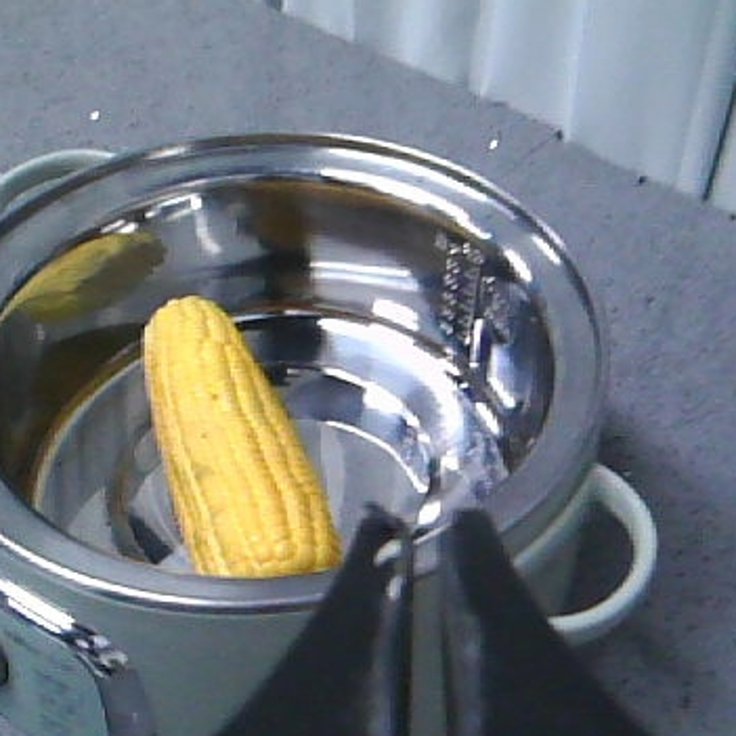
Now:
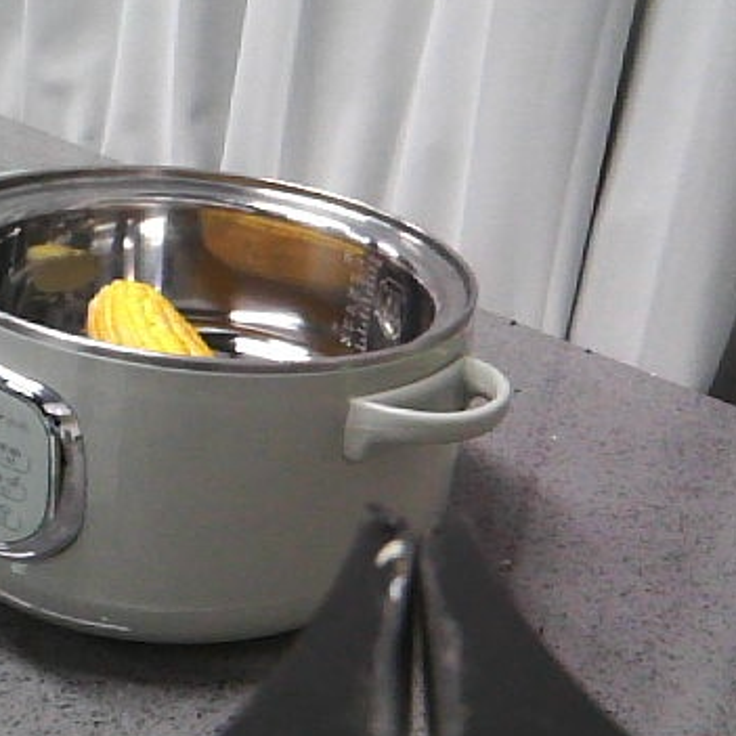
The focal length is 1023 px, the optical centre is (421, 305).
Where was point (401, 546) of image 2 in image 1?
on the gripper
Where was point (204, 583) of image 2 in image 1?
out of view
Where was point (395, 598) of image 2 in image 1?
on the gripper
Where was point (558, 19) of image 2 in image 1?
out of view
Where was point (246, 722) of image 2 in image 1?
on the gripper
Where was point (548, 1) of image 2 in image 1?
out of view
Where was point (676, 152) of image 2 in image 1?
out of view
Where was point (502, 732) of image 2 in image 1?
on the gripper
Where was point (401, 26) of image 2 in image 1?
out of view
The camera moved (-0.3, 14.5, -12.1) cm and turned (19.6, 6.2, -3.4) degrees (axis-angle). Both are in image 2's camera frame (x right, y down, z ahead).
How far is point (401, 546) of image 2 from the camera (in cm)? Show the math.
Same point in image 1: it moves with the camera, so can't triangulate
Depth ≈ 10.4 cm
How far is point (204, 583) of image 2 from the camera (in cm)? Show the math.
Same point in image 1: out of view, so can't triangulate
Depth ≈ 37.5 cm
